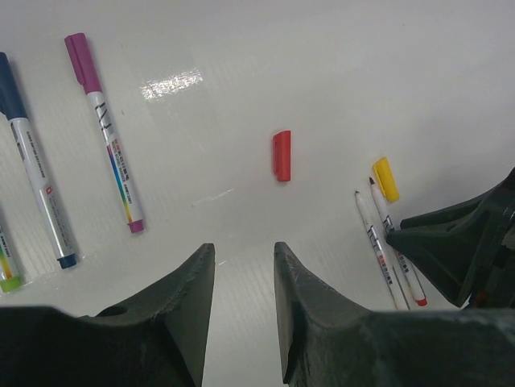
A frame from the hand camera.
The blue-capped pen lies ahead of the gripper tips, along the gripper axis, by nine centimetres.
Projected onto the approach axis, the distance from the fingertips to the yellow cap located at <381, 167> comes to thirteen centimetres.
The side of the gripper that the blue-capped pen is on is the left.
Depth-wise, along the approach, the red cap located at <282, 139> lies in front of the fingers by thirteen centimetres.
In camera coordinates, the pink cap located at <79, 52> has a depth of twenty-one centimetres.
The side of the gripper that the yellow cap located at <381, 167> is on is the right.
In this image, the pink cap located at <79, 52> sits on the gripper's left.
